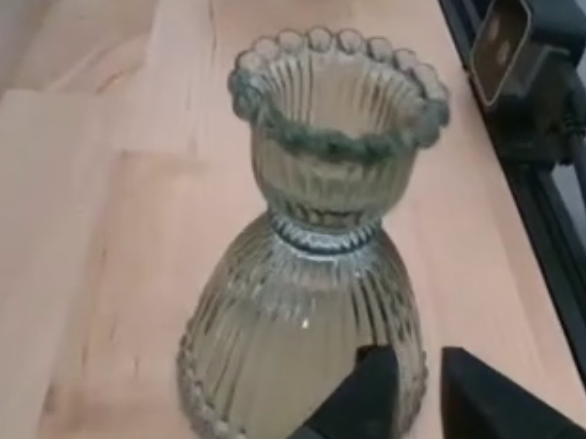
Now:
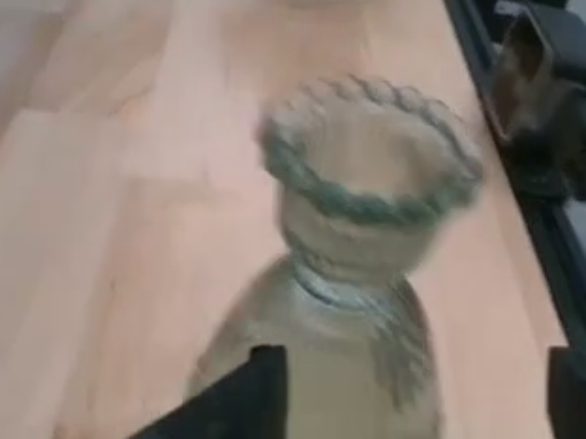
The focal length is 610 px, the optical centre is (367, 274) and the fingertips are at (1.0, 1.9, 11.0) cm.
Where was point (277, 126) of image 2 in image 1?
[245, 72]
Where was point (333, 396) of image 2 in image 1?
[314, 344]
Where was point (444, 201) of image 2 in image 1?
[410, 139]
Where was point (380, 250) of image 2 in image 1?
[349, 191]
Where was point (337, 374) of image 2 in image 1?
[315, 328]
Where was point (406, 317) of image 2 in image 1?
[384, 267]
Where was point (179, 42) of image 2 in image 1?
[165, 20]
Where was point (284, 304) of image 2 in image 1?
[264, 258]
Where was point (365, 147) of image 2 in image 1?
[334, 92]
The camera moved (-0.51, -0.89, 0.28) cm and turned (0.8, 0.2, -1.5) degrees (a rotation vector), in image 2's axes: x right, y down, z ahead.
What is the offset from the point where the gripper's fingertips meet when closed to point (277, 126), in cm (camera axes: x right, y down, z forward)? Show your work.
Same point in image 1: (245, 72)
Lens distortion: small
Without the rotation = (245, 72) rotated by (-0.8, -0.2, 1.5) degrees = (249, 78)
Disparity in y = 78 − 126 = -48 px
Pixels from centre = 78 − 274 = -196 px
Depth = (focal length × move down − pixels from centre × move ahead) ÷ disparity = (610 × (-0.89) − (-196) × 0.28) ÷ (-48) = (-542.9 − (-54.88)) ÷ (-48) = -488.02 ÷ (-48) = 10.2 cm
Right of the camera = (x − centre x) × depth ÷ focal length = (277 − 367) × 10.2 ÷ 610 = -1.5 cm
Down from the camera = (y − centre y) × depth ÷ focal length = (126 − 274) × 10.2 ÷ 610 = -2.5 cm
Offset = (right, down, depth) − fingertips = (-1.5, -2.5, 10.2) − (1.0, 1.9, 11.0) = (-2.5, -4.4, -0.8) cm
Between the fingers? no
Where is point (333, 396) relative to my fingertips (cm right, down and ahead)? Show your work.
Same point in image 1: (314, 344)
Lens distortion: small
Without the rotation = (314, 344) rotated by (-0.8, -0.2, 1.5) degrees = (310, 351)
Disparity in y = 351 − 396 = -45 px
Pixels from centre = 351 − 274 = 77 px
Depth = (focal length × move down − pixels from centre × move ahead) ÷ disparity = (610 × (-0.89) − 77 × 0.28) ÷ (-45) = (-542.9 − 21.56) ÷ (-45) = -564.46 ÷ (-45) = 12.5 cm
Right of the camera = (x − centre x) × depth ÷ focal length = (333 − 367) × 12.5 ÷ 610 = -0.7 cm
Down from the camera = (y − centre y) × depth ÷ focal length = (396 − 274) × 12.5 ÷ 610 = 2.5 cm
Offset = (right, down, depth) − fingertips = (-0.7, 2.5, 12.5) − (1.0, 1.9, 11.0) = (-1.7, 0.6, 1.5) cm
Between the fingers? maybe
